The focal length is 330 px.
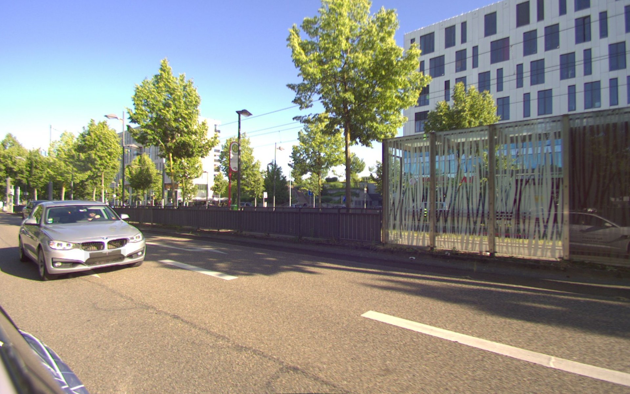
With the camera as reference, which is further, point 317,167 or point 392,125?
point 317,167

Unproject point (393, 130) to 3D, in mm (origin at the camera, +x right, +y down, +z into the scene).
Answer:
(2481, -1897, 9784)

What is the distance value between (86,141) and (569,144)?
24689mm

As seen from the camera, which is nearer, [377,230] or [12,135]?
[377,230]

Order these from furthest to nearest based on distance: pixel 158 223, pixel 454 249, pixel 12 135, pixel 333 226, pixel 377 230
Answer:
1. pixel 12 135
2. pixel 158 223
3. pixel 333 226
4. pixel 377 230
5. pixel 454 249

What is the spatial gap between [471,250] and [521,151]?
2.16 meters

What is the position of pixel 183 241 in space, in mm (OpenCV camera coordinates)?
(-4507, 1599, 11693)

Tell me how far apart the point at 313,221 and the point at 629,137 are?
6876mm

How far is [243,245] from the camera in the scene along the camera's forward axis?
1044 cm

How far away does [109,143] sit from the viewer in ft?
70.2

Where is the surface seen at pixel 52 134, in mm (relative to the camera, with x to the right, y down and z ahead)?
(-25352, -5882, 32220)

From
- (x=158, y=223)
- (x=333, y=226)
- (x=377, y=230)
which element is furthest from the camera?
(x=158, y=223)

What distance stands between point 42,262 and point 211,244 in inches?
187

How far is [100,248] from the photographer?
7.34 meters

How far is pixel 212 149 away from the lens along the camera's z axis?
631 inches

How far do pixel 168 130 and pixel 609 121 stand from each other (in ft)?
50.6

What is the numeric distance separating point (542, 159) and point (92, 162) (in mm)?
24002

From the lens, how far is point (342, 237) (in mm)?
8930

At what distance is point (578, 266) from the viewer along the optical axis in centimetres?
568

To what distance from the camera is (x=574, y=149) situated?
588cm

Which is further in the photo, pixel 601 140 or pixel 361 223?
pixel 361 223

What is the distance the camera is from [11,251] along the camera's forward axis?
1003cm

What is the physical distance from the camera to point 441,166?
7.22m
